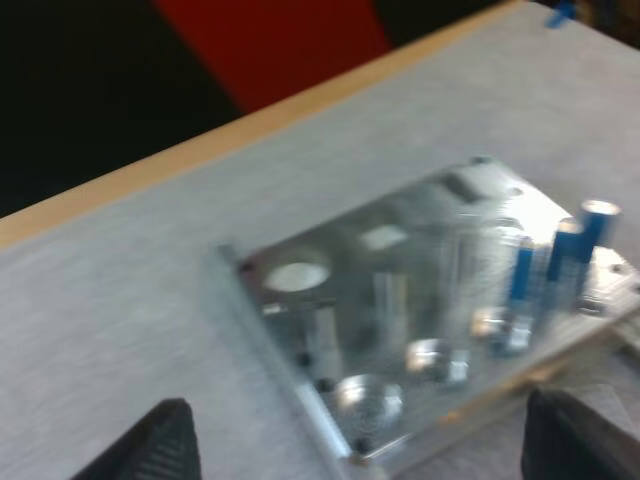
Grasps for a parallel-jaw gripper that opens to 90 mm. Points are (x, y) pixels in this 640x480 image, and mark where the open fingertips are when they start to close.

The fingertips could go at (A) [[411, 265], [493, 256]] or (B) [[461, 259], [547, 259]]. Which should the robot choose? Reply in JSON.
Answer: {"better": "A", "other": "finger_hits_object"}

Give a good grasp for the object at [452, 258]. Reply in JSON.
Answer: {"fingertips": [[411, 266], [494, 261]]}

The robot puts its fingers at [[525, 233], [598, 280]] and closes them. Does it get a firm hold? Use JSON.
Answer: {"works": true}

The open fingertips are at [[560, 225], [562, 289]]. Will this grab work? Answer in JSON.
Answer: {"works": false, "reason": "blocked"}

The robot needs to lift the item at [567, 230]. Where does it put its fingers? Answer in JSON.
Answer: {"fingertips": [[535, 244], [582, 272]]}

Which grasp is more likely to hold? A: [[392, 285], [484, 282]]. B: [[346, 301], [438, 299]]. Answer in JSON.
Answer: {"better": "B", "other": "slips"}

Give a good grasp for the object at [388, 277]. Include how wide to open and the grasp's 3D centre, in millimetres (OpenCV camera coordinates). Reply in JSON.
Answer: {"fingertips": [[348, 294], [436, 308]], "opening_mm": 60, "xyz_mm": [40, 34, 409]}

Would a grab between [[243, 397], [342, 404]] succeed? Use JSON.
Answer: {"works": false, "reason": "misses"}

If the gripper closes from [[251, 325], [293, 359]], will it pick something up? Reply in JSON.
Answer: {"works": false, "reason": "misses"}

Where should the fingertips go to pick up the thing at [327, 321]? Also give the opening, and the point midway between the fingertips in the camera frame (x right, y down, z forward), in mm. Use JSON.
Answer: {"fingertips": [[302, 351], [334, 312]], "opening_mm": 36, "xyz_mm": [-9, 52, 396]}

